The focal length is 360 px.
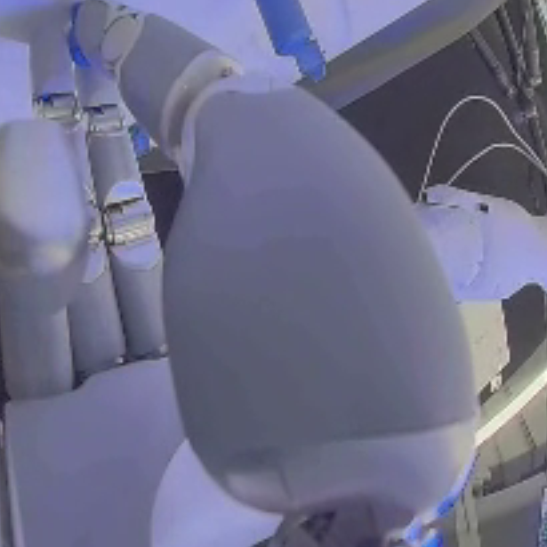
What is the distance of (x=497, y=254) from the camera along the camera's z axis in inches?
15.64

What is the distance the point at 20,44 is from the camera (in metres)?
0.11

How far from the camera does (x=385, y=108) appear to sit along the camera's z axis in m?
0.79

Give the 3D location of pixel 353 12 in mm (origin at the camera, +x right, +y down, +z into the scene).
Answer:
(71, -160, 252)

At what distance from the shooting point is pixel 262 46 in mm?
237

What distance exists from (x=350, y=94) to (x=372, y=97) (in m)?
0.14

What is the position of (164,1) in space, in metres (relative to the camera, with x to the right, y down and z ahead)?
(-0.048, -0.099, 0.137)

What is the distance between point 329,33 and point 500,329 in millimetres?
1248

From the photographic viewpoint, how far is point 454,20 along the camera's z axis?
0.49 metres

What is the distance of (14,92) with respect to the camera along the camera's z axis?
5.51 inches

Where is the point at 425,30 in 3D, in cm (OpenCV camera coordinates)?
(23.8, -26.4, 45.8)

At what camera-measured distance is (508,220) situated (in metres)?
0.41

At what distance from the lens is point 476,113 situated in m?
0.74

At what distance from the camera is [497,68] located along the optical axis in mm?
668

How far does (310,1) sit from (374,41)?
8.38 inches

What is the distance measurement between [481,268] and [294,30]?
1.208 feet
